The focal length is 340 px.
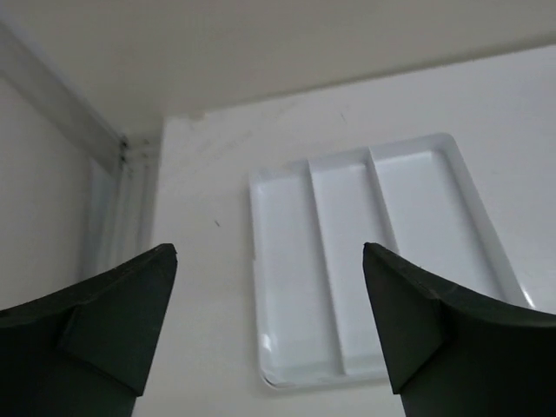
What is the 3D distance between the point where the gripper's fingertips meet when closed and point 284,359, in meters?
0.26

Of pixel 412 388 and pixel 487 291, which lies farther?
pixel 487 291

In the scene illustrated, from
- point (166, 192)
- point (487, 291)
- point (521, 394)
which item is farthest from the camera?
point (166, 192)

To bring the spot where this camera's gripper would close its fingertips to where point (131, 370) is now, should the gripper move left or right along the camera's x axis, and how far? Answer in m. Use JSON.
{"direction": "left", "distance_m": 0.041}

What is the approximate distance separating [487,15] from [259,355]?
0.54 metres

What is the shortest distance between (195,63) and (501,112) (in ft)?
1.43

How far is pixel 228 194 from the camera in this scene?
0.49 meters

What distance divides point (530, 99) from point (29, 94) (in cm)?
70.2

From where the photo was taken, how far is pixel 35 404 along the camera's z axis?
6.9cm

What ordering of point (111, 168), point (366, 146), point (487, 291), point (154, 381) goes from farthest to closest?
point (111, 168)
point (366, 146)
point (154, 381)
point (487, 291)

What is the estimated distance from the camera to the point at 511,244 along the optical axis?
0.39 meters

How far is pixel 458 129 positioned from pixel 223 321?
404mm

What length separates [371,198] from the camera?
0.44m

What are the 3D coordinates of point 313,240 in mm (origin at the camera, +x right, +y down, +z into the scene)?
(41, 34, 428)

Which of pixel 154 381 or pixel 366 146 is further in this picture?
pixel 366 146

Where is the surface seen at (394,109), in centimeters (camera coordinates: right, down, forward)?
(17.0, -15.4, 50.2)

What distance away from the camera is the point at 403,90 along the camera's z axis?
51.6cm

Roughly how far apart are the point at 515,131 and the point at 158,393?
1.821 feet

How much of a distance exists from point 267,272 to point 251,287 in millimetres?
26

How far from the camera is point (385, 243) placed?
16.08 inches

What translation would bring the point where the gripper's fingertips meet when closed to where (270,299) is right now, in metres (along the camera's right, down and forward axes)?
(-0.006, 0.086, 0.255)

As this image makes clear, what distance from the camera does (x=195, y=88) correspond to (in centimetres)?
52.6

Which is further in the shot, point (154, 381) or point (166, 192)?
point (166, 192)

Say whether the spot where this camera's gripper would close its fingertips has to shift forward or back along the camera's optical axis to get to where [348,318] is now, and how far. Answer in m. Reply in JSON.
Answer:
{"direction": "forward", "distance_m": 0.228}

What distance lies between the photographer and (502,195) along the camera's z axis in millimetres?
413

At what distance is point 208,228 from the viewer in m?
0.47

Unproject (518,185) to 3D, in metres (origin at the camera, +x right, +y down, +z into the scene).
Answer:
(0.293, -0.034, 0.415)
